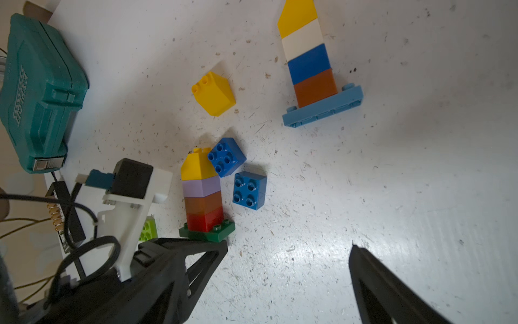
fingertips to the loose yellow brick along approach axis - 14.6cm
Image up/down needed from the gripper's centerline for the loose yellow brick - up
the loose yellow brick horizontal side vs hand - left
